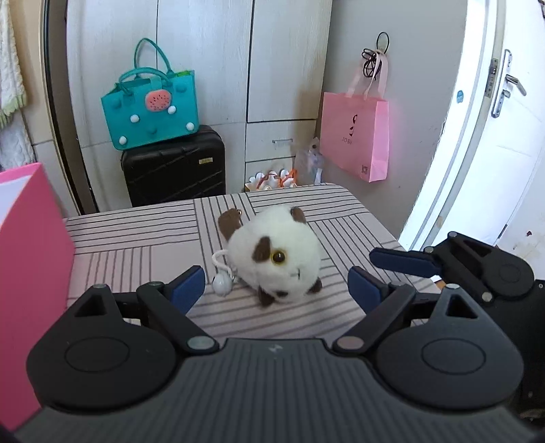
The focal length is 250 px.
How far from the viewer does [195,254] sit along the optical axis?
0.25 metres

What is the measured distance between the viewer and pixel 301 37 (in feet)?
2.84

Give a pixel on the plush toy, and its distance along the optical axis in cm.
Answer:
(274, 259), 17.0 cm

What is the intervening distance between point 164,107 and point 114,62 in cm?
31.2

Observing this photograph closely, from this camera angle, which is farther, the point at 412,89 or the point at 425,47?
the point at 412,89

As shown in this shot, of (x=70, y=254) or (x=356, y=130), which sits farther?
(x=356, y=130)

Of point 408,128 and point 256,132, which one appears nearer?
point 408,128

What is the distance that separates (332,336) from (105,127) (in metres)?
0.99

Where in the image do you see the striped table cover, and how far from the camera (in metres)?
(136, 239), 0.252 metres

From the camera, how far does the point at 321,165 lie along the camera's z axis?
110.2 cm

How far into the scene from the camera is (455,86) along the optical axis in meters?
0.46

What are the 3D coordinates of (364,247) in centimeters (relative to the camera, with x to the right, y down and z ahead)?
(10.5, 4.4, 28.0)

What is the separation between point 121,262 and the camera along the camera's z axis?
22.3 cm

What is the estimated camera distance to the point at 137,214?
283mm

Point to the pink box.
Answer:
(30, 273)

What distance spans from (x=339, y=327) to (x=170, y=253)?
0.18 meters

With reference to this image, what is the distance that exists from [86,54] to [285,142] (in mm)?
945

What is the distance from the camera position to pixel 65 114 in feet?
2.33

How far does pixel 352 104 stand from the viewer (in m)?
0.78

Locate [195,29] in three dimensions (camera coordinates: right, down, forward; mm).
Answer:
(-280, -639, 705)
